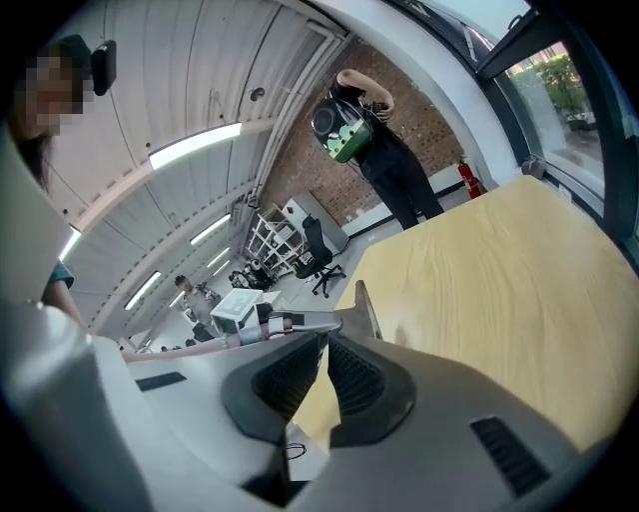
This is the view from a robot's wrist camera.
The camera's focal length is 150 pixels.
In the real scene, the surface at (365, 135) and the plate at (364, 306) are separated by 0.9 m, point to point.
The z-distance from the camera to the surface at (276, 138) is 2.3 m.
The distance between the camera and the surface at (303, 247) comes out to 4.3 m.
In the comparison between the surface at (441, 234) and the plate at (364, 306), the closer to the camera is the plate at (364, 306).
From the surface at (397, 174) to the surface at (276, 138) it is 2.5 m.
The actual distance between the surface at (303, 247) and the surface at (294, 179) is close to 1.9 m.
